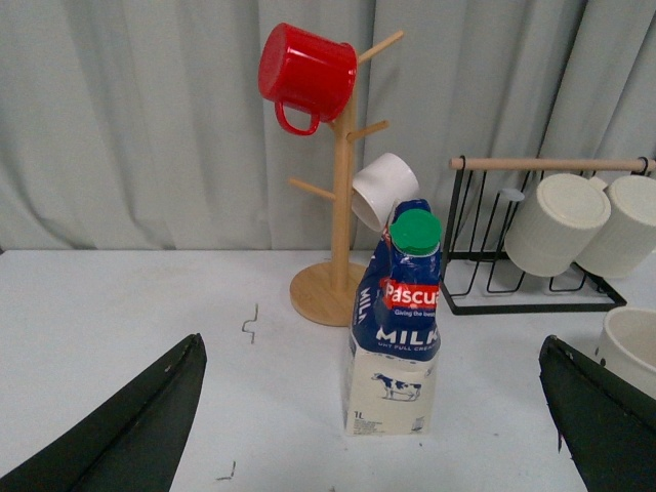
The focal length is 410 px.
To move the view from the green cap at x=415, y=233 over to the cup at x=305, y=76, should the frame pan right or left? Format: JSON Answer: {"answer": "left"}
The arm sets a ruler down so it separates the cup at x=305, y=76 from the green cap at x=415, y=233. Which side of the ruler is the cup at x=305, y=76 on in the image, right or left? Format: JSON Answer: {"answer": "left"}
